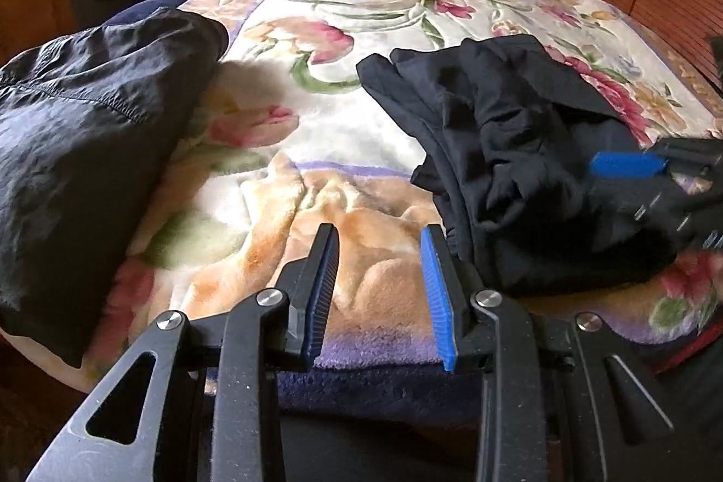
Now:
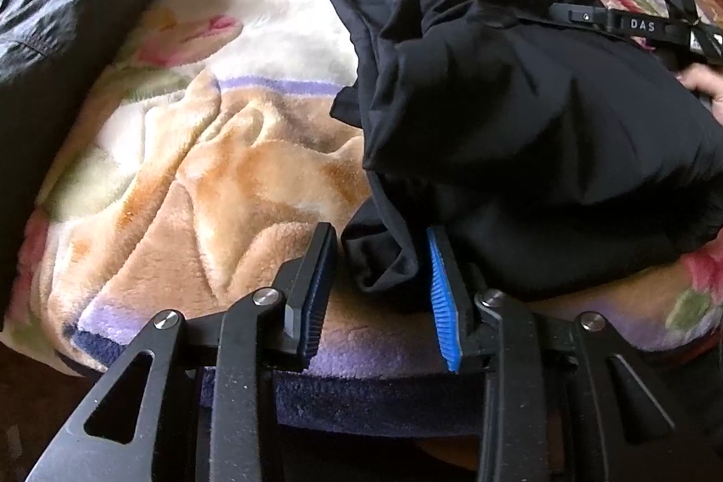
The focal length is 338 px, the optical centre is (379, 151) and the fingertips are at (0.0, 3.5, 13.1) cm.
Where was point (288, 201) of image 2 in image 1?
[384, 246]
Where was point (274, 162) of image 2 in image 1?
[368, 222]
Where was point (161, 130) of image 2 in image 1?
[262, 198]
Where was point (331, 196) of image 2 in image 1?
[412, 242]
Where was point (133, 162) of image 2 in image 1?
[241, 223]
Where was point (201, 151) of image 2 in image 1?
[307, 215]
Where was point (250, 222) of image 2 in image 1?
[361, 262]
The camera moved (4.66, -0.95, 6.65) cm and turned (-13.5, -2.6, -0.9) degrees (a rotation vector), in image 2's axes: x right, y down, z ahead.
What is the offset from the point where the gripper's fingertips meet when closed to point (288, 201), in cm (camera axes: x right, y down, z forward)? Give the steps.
In image 1: (384, 246)
Lens distortion: small
Corrected for the turn = (384, 246) rotated by (13.5, 2.6, 0.9) degrees = (398, 164)
Parallax in x = 398 − 288 = 110 px
Pixels from centre = 398 − 379 = 19 px
Depth = (focal length × move right − pixels from centre × move ahead) / parallax = (338 × 4.66 − 19 × 6.65) / 110 = (1575.08 − 126.35) / 110 = 1448.73 / 110 = 13.2 cm
Right of the camera ≈ -3.7 cm
Down from the camera ≈ 2.0 cm
From the fingertips = (right, down, depth) − fingertips = (-3.7, 2.0, 13.2) − (0.0, 3.5, 13.1) = (-3.7, -1.5, 0.1) cm
Would closing now pinch that exact spot? maybe
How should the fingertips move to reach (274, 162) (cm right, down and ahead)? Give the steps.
In image 1: (368, 222)
Lens distortion: small
Corrected for the turn = (368, 222) rotated by (13.5, 2.6, 0.9) degrees = (383, 141)
Parallax in x = 383 − 274 = 109 px
Pixels from centre = 383 − 379 = 4 px
Depth = (focal length × move right − pixels from centre × move ahead) / parallax = (338 × 4.66 − 4 × 6.65) / 109 = (1575.08 − 26.6) / 109 = 1548.48 / 109 = 14.2 cm
Right of the camera = (x − centre x) × depth / focal length = (274 − 379) × 14.2 / 338 = -4.4 cm
Down from the camera = (y − centre y) × depth / focal length = (162 − 151) × 14.2 / 338 = 0.5 cm
From the fingertips = (right, down, depth) − fingertips = (-4.4, 0.5, 14.2) − (0.0, 3.5, 13.1) = (-4.4, -3.0, 1.1) cm
Would closing now pinch that exact spot? no
